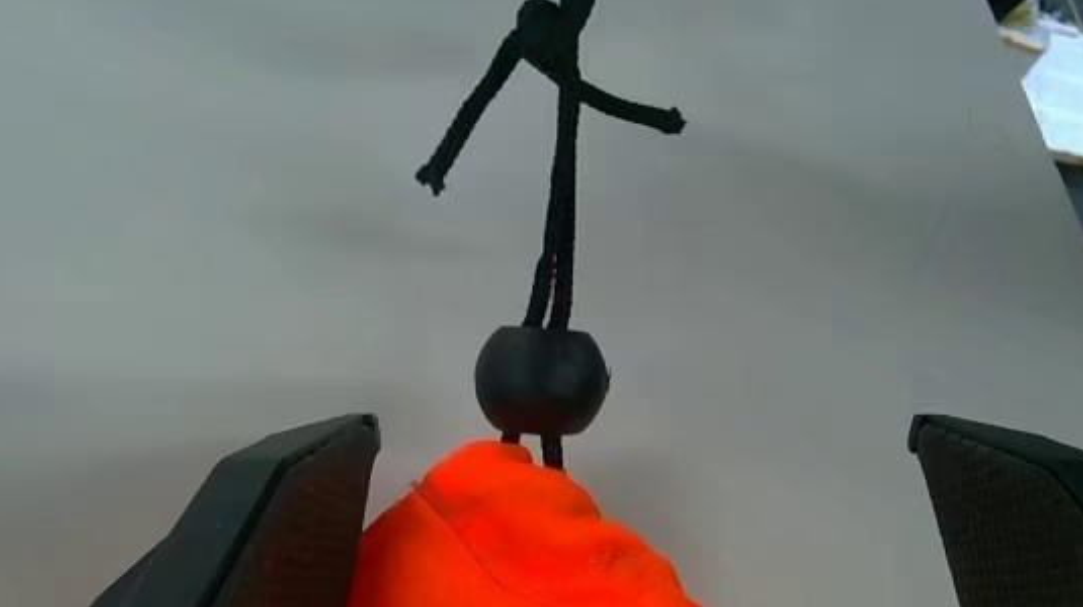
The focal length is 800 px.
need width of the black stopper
1.8 centimeters
